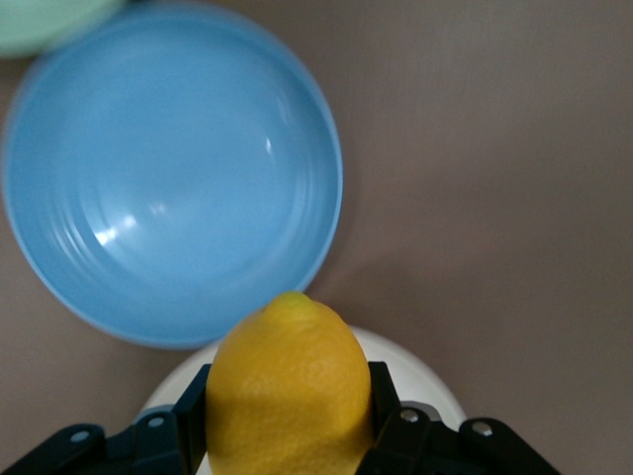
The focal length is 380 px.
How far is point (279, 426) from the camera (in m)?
0.123
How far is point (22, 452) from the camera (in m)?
0.248
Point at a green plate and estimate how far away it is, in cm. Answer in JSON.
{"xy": [34, 25], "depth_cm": 21.7}
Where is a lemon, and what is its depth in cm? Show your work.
Pixel: (289, 386)
Edges: (207, 383), (369, 383)
Apparent size = 369 - 207 = 162 px
Real size: about 5.8 cm
Distance = focal length * real size / apparent size = 380 * 5.8 / 162 = 13.6 cm
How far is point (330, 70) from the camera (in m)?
0.242
